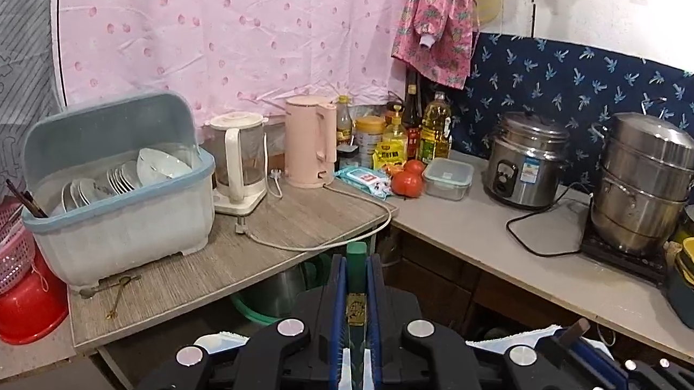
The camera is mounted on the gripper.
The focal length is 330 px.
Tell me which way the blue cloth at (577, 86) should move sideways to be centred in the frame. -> left
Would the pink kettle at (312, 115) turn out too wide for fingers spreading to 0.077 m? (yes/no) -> yes
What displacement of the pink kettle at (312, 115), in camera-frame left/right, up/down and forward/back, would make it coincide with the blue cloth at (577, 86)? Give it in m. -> 0.868 m to the right / 0.145 m up / 0.053 m forward
